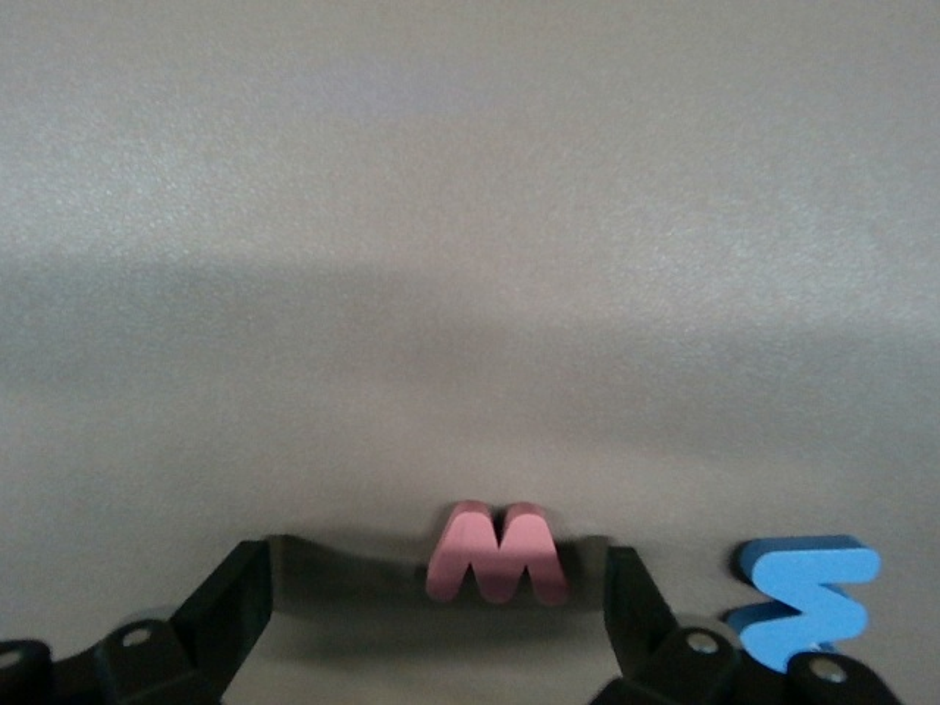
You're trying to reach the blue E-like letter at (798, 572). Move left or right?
Right
